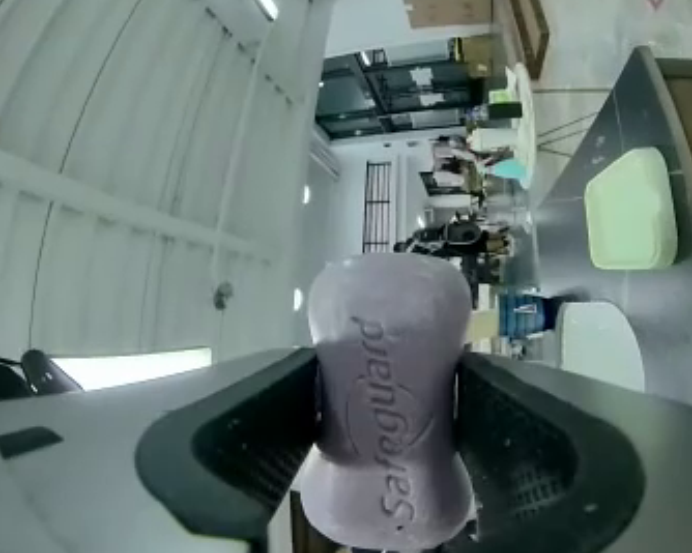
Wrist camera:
<question>How distant is the spot at pixel x=591, y=83 from the spot at pixel x=278, y=284 in centimetres? No need to be exact.</question>
<answer>330 cm</answer>
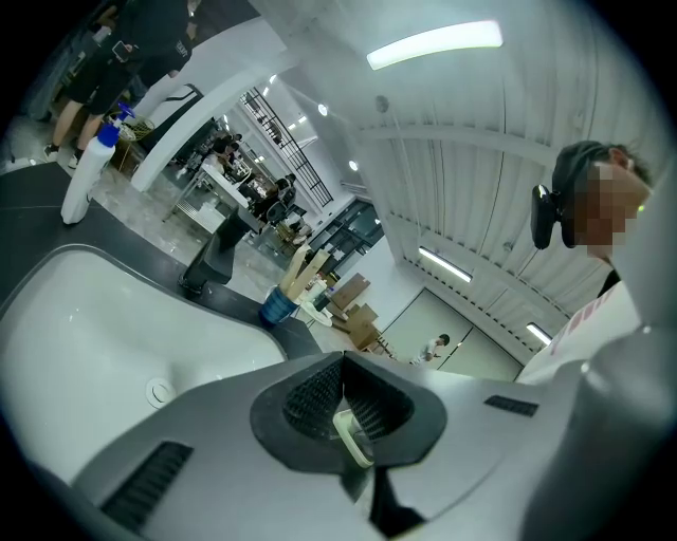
<question>How distant is the spot at pixel x=463, y=322 from the spot at pixel x=229, y=248 in centimetres? No need to be exact.</question>
<answer>495 cm</answer>
